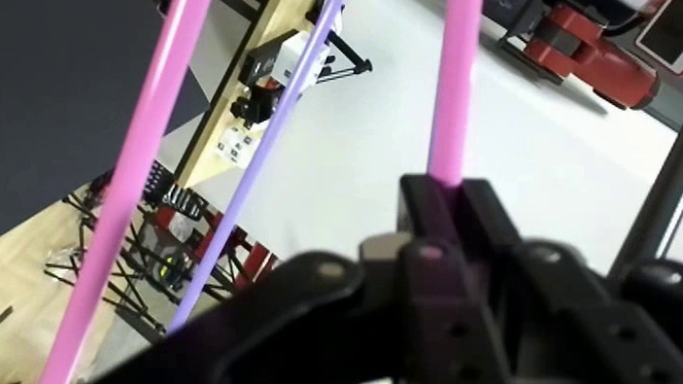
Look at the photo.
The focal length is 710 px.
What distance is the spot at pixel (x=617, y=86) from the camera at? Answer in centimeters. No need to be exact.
About 238 cm from the camera.
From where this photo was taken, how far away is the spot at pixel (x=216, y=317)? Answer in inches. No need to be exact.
The depth is 4 in.
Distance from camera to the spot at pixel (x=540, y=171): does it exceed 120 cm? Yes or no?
yes
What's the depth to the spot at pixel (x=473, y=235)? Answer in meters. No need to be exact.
It's roughly 0.15 m from the lens.
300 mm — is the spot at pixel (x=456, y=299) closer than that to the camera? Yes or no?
yes
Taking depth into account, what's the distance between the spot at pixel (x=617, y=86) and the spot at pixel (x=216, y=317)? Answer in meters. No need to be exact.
About 2.49 m apart.
